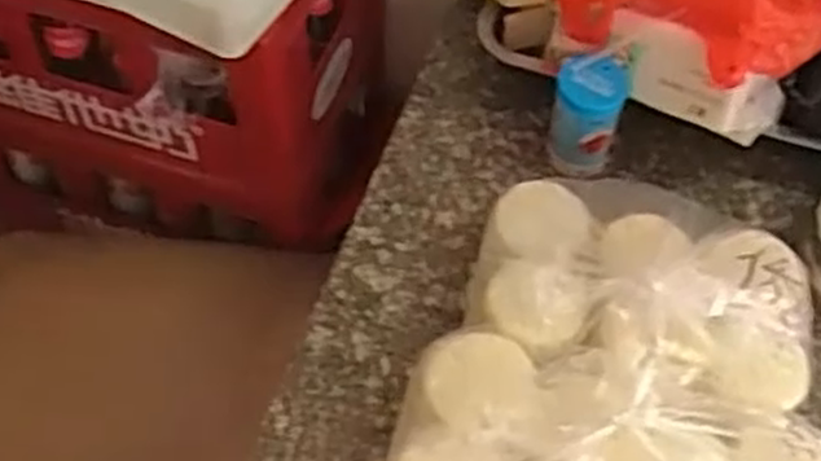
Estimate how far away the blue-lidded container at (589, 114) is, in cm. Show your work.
Edge pixels: (597, 53), (579, 176)
True span ≈ 9.2 cm
Span in pixels = √((597 - 579)² + (176 - 53)²) = 124 px
Focal length ≈ 980 px
Distance = focal length × true span / span in pixels = 980 × 9.2 / 124 = 72.7 cm
